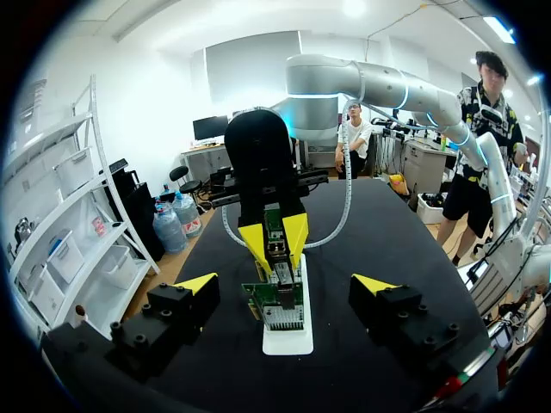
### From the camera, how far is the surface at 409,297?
5.9 cm.

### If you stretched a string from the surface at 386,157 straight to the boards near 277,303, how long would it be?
258.3 cm.

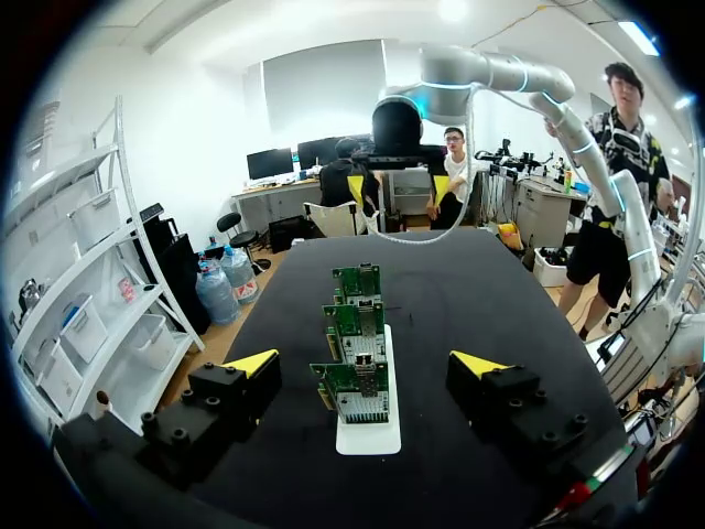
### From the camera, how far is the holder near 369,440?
23.2 cm.

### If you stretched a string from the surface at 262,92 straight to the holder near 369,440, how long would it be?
359.4 cm.

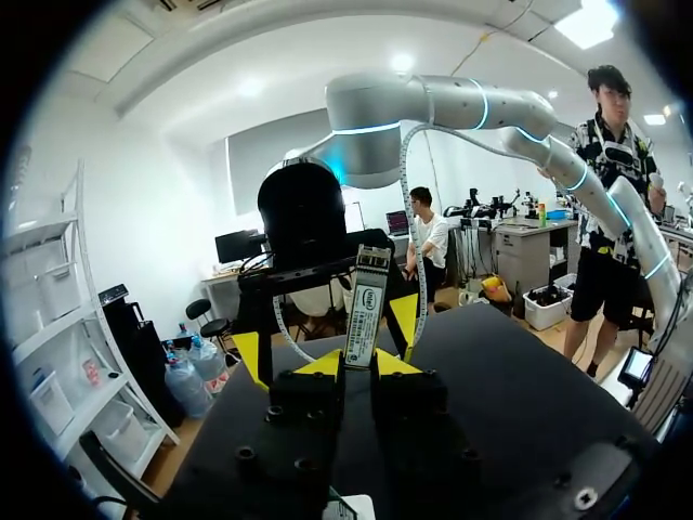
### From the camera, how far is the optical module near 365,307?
10.0 cm.

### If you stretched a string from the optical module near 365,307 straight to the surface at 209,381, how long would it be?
176.0 cm.

